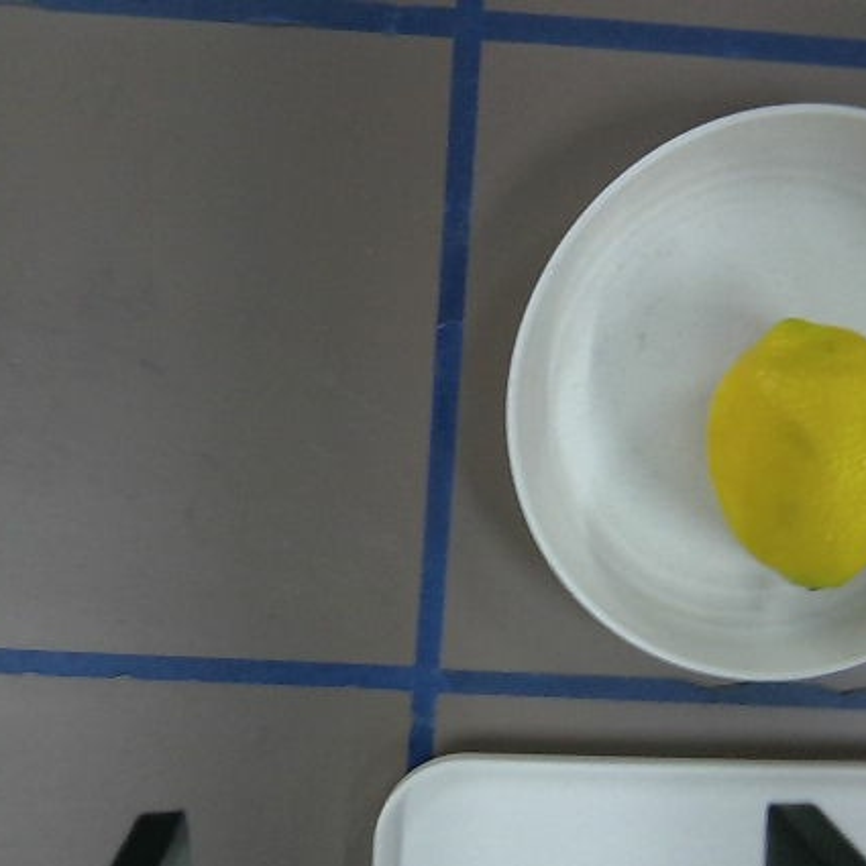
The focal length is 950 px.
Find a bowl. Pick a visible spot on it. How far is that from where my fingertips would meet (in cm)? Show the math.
Where the fingertips would meet: at (472, 832), depth ~ 16.0 cm
Bowl: at (838, 214), depth ~ 33.6 cm
Ahead = object depth - fingertip depth = 33.6 - 16.0 = 17.6 cm
Right of the fingertips ~ 14.4 cm
Down from the fingertips ~ -15.7 cm
Straight-line distance = sqrt(ahead**2 + right**2 + down**2) = sqrt(17.6**2 + 14.4**2 + (-15.7)**2) = 27.6 cm
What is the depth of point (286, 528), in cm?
35.4
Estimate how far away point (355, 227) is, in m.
0.34
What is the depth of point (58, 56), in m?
0.32
